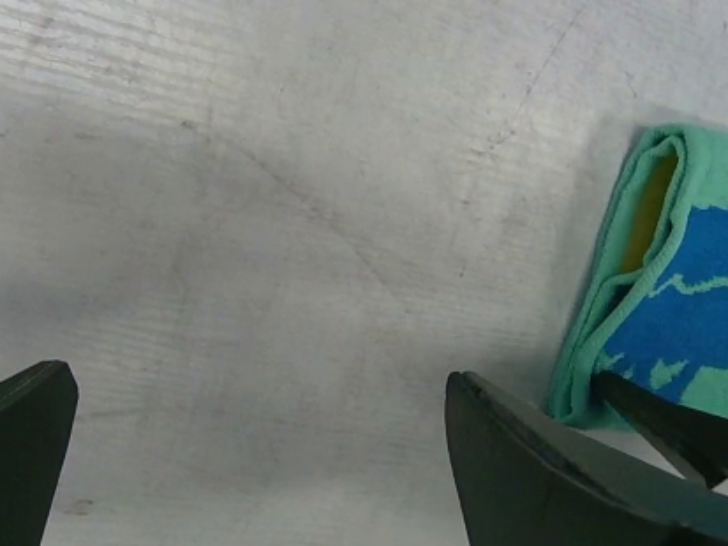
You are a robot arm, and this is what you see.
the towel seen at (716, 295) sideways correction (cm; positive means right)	18.2
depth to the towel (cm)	28.0
